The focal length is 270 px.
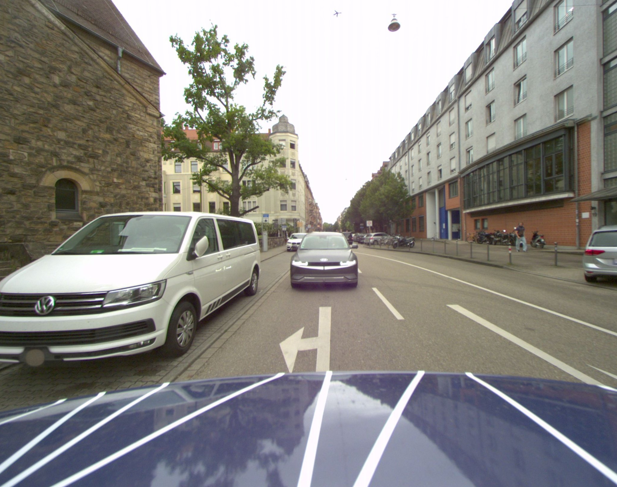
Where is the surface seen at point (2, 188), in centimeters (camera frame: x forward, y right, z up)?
(851, -868, 160)

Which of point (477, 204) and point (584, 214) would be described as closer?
point (584, 214)

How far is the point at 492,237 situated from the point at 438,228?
13.6 metres

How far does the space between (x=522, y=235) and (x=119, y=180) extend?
20.6m

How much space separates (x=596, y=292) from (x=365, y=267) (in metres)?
7.94

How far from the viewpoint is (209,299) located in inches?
174

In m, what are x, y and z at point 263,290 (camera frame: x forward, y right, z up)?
(8.27, -1.27, -1.39)

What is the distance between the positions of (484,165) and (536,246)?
8.10 metres

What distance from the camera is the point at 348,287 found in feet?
23.9

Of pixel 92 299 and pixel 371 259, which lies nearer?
pixel 92 299

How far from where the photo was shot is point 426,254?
19.1 m

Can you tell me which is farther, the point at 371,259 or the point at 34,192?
the point at 371,259

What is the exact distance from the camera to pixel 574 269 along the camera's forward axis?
9.73m

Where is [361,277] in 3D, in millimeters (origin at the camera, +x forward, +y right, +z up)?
(10059, 2044, -1275)

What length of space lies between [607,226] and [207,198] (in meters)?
47.7

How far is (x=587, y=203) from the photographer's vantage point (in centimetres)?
1365

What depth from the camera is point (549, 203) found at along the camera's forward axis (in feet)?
53.0

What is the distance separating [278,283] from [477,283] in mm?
6538

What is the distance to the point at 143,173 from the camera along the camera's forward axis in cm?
1190

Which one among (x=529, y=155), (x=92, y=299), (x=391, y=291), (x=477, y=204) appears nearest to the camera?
(x=92, y=299)

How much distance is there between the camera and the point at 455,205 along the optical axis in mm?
29125

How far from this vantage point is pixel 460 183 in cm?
2781

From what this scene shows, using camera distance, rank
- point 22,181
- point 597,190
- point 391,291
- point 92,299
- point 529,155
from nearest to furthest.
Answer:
point 92,299 → point 391,291 → point 22,181 → point 597,190 → point 529,155
